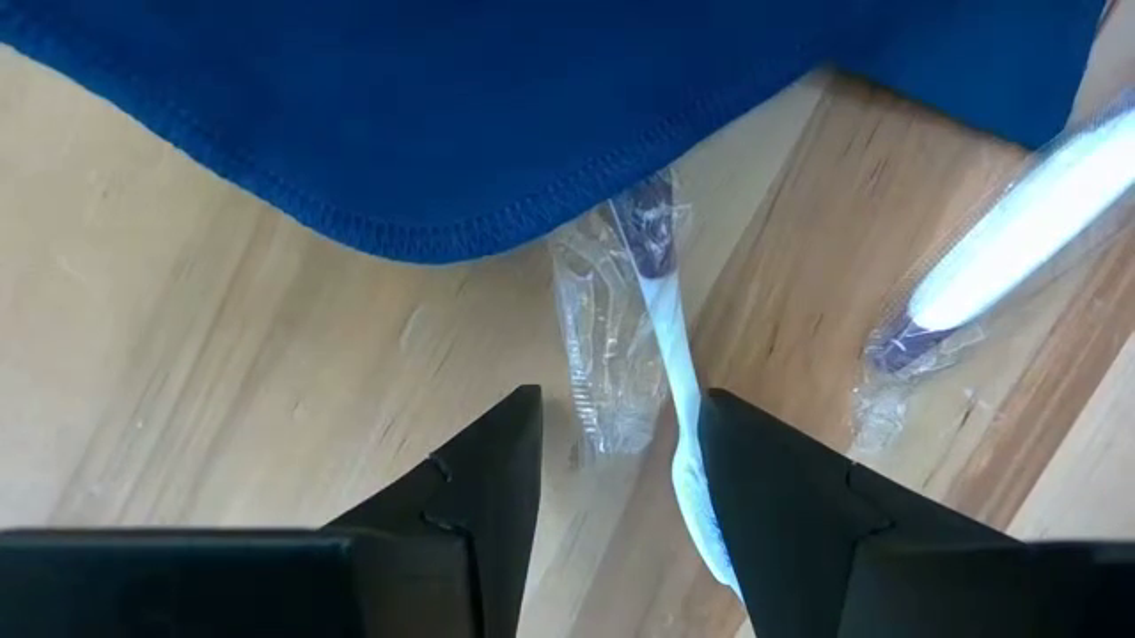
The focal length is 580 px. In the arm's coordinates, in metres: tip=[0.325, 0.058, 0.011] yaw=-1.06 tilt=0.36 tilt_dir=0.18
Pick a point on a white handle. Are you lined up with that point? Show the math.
White handle: at (683, 445)
Going straight down, the gripper lands at: (621, 421)
Error right in the picture ≈ 0.011 m
Error up in the picture ≈ -0.004 m
Picture right, in the arm's axes = (cos(yaw), sin(yaw)) = (cos(-1.06), sin(-1.06)) = (0.489, -0.872)
Picture up, in the arm's axes = (-sin(yaw), cos(yaw)) = (0.872, 0.489)
Move = error right × picture right + error up × picture up = 0.011 × (0.489, -0.872) + (-0.004) × (0.872, 0.489) = (0.002, -0.012) m
New position = tip + move = (0.325, 0.058) + (0.002, -0.012) = (0.327, 0.046) m
Length of the move = √(0.002² + (-0.012)²) = 0.012 m
Lined up (within 0.02 m)? 0.012 < 0.02, so yes
